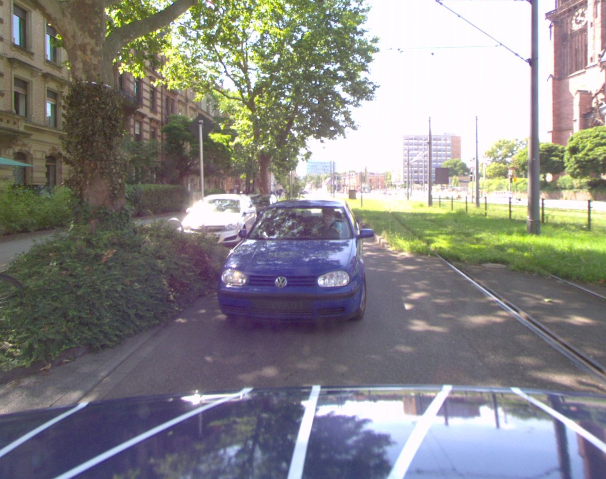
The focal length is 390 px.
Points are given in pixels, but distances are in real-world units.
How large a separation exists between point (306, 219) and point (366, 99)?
61.8 feet

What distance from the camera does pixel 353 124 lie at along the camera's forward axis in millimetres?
23943

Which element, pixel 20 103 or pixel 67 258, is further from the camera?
pixel 20 103

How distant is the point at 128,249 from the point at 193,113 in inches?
1742

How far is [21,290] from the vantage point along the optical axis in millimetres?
4685

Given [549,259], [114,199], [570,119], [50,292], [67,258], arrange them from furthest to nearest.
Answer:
[570,119], [549,259], [114,199], [67,258], [50,292]

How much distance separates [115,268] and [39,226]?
34.7ft

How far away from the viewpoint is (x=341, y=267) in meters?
4.51

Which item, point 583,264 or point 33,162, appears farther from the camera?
point 33,162

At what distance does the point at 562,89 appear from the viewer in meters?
63.2

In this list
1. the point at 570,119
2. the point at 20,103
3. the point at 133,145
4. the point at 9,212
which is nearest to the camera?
the point at 9,212

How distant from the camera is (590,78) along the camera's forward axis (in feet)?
185

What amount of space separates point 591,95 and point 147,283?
68.9 meters

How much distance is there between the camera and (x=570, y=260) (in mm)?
7562

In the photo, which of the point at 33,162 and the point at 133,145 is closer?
the point at 33,162

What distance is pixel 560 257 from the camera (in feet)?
27.3

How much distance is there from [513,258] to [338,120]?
18605mm

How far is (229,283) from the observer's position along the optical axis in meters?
4.34

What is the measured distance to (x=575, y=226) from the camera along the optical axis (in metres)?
14.8

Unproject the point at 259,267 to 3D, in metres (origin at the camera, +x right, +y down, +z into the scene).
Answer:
(-0.49, 0.30, 4.59)

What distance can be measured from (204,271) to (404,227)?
440 inches

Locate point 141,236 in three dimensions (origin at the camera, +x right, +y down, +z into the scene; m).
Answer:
(-2.95, -0.08, 7.31)

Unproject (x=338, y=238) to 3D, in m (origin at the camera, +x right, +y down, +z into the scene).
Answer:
(0.56, -0.04, 5.97)
